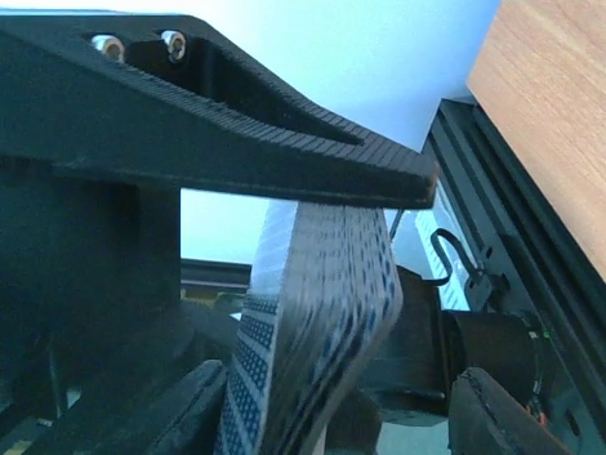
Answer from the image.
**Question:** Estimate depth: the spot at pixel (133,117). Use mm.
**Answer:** Around 81 mm.

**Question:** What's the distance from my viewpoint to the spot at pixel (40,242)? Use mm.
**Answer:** Around 105 mm.

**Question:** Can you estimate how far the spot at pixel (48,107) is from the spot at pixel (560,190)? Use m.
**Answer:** Around 0.317 m.

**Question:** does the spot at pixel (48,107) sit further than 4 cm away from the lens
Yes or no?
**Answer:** Yes.

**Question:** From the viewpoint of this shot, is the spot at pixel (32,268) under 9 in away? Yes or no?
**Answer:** Yes.

